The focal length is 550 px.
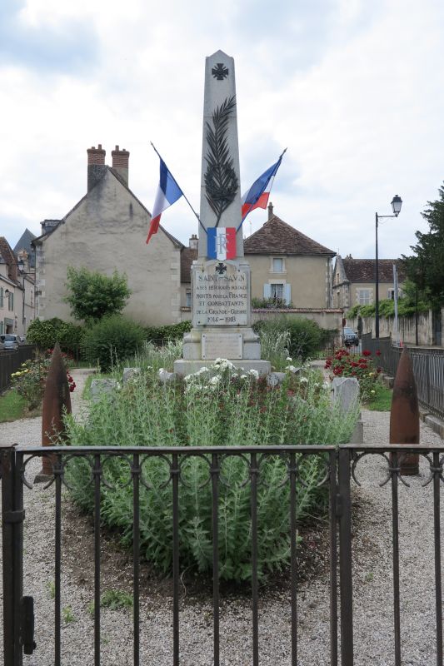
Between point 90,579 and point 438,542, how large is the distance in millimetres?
2152

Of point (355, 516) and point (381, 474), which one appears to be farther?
point (381, 474)

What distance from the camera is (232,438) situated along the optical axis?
3.66 metres

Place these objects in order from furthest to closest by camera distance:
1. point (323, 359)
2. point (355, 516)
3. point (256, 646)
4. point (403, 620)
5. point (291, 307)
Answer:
point (291, 307), point (323, 359), point (355, 516), point (403, 620), point (256, 646)

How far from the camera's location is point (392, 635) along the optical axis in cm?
290

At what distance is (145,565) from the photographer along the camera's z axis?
11.6ft

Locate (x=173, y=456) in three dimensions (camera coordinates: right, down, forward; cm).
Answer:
(-20, 52, 235)

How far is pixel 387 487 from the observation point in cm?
551

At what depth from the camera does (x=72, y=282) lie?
24375 mm

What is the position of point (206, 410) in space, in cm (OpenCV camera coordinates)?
(-13, 65, 459)

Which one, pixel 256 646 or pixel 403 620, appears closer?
pixel 256 646

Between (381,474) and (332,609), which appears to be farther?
(381,474)

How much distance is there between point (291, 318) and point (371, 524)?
60.9 feet

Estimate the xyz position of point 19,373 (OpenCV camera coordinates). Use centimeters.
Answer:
(-411, 82, 1124)

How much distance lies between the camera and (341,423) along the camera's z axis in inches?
183

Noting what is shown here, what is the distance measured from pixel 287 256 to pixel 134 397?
1164 inches

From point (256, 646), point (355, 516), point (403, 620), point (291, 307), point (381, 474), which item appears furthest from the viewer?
point (291, 307)

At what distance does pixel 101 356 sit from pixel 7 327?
34.5 meters

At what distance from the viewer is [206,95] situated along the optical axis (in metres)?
10.2

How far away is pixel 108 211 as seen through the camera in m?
26.6

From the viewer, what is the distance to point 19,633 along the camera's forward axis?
244 centimetres

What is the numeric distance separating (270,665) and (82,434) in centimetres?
231

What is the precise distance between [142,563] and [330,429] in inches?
72.5
